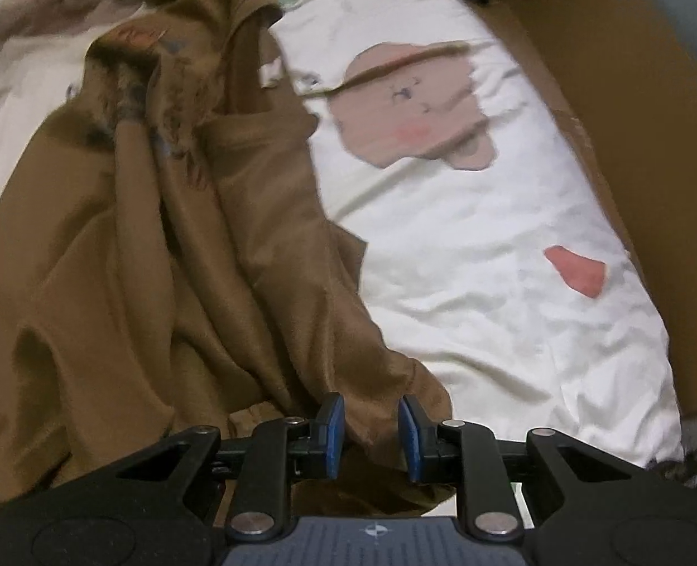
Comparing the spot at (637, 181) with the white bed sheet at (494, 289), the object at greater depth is the spot at (637, 181).
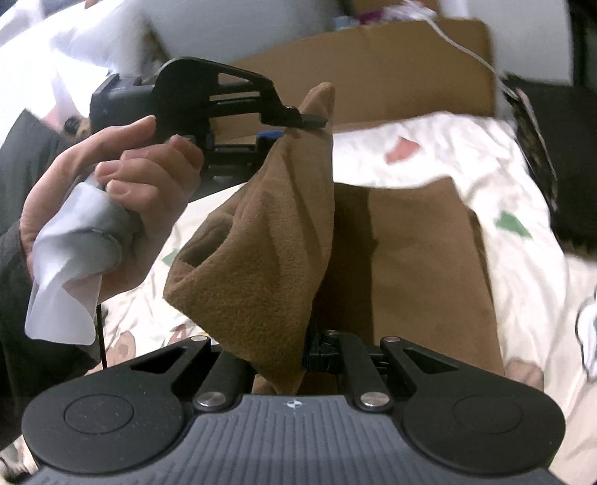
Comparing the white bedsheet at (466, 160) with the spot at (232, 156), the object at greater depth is the white bedsheet at (466, 160).
